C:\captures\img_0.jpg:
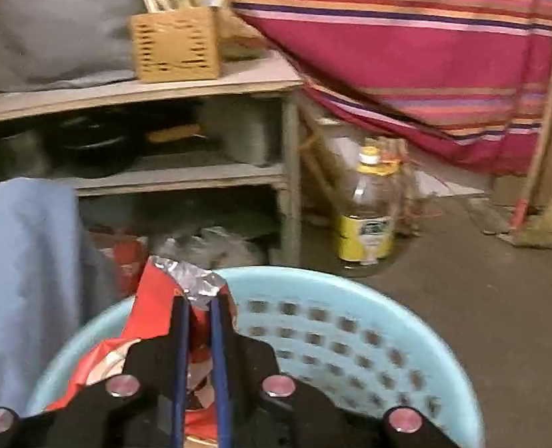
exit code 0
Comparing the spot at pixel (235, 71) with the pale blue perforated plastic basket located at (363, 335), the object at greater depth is the spot at pixel (235, 71).
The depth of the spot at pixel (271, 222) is 1036 millimetres.
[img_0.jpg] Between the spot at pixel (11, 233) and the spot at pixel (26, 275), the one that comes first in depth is the spot at pixel (26, 275).
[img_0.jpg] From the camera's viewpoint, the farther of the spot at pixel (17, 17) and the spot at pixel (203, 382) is the spot at pixel (17, 17).
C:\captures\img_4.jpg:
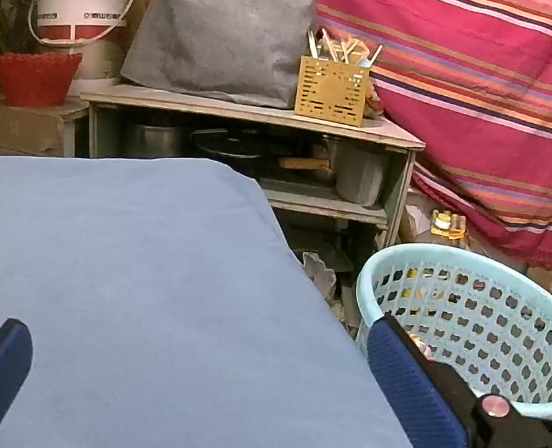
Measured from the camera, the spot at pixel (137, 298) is 298 millimetres away.
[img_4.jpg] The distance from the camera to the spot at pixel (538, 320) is 374 millimetres.
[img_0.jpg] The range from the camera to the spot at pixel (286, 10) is 911 millimetres.
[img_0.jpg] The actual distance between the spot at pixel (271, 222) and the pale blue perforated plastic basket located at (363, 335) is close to 760 millimetres.
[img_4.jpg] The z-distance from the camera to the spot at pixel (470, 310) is 439 millimetres.
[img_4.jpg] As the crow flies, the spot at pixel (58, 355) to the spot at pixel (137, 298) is 85 millimetres.
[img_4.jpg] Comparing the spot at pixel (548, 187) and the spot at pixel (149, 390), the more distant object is the spot at pixel (548, 187).
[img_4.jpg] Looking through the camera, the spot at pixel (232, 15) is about 839 millimetres away.
